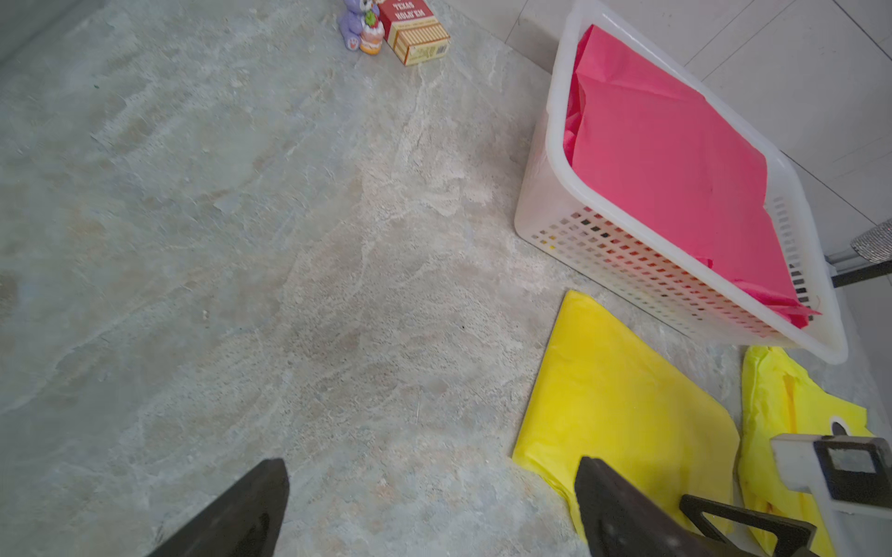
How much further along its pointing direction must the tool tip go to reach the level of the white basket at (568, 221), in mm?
Roughly 193 mm ahead of the tips.
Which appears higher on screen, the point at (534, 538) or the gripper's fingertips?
The gripper's fingertips are higher in the shot.
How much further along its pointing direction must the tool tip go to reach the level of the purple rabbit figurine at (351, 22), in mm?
Roughly 314 mm ahead of the tips.
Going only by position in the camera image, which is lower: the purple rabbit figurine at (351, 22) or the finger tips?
The finger tips are lower in the camera image.
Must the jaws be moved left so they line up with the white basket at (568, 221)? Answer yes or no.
No.
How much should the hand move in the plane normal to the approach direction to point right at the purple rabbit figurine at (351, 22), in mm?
Go 82 mm left and 167 mm up.
